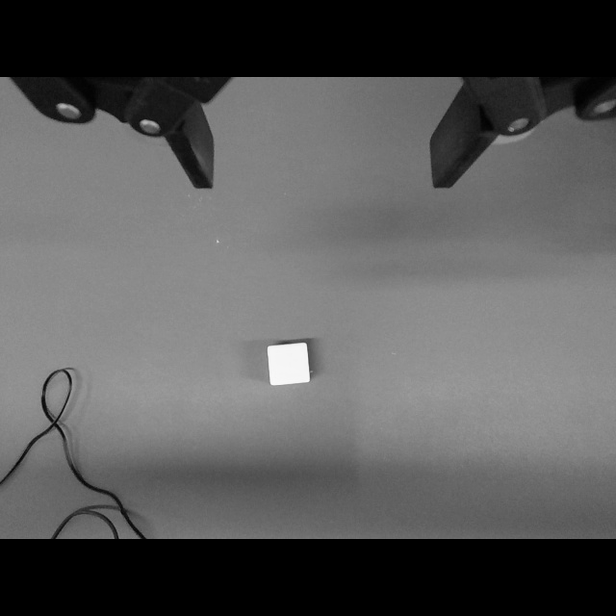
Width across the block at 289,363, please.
5.5 centimetres
